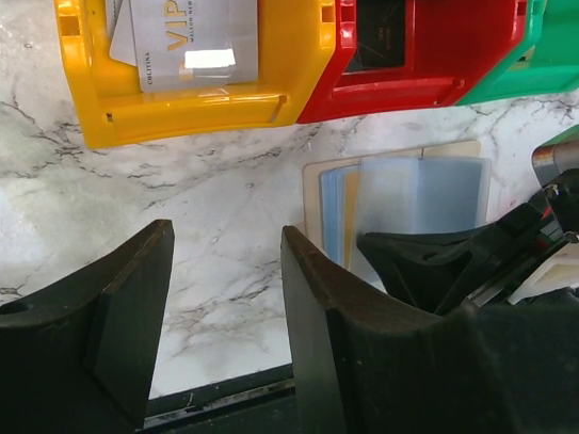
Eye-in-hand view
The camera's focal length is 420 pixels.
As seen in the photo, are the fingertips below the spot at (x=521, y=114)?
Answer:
Yes.
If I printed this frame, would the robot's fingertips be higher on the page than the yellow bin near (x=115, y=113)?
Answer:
No.
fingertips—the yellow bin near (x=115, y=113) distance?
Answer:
93 mm.
